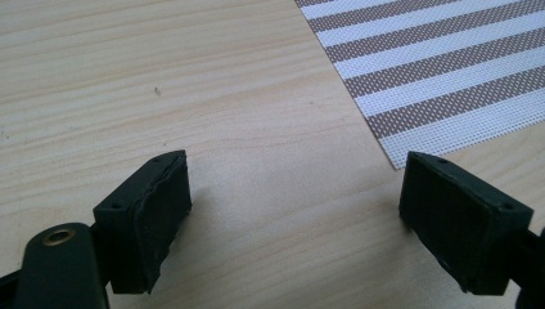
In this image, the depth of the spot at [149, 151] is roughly 11.4 centimeters.
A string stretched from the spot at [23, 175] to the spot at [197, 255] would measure 7.8 centimeters.
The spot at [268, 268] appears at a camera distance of 9.3 centimeters.
